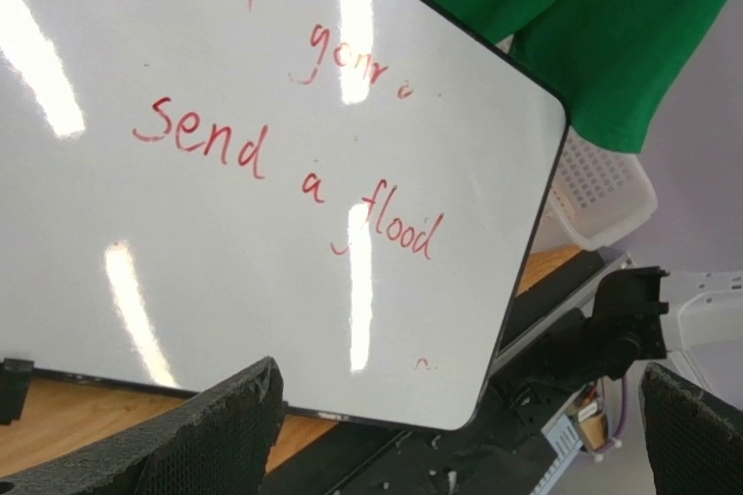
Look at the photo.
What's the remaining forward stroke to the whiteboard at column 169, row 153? around 7.8 in
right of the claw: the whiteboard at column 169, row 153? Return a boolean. false
